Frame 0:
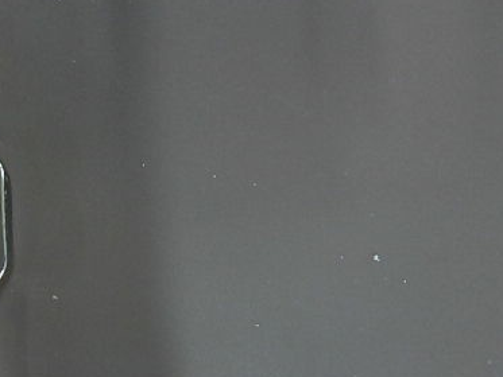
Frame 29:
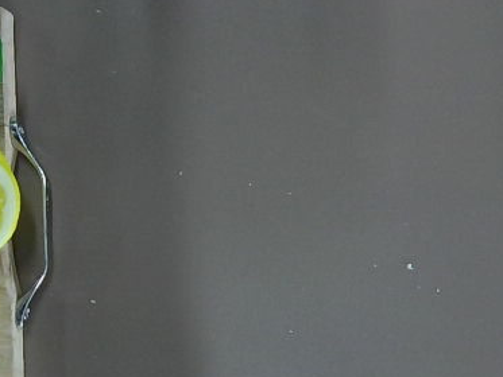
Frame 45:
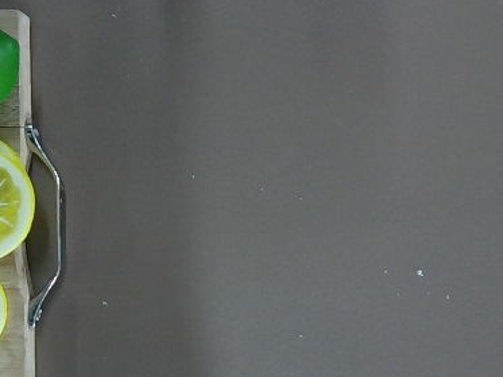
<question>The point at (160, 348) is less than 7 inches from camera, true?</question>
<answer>No.</answer>
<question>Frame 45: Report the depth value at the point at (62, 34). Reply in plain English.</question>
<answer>Estimated at 13.6 inches.</answer>
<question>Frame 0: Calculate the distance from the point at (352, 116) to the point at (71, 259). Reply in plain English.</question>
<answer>~6.8 inches</answer>
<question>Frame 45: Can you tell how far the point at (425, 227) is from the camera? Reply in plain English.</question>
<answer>The point at (425, 227) sits about 13.9 inches away.</answer>
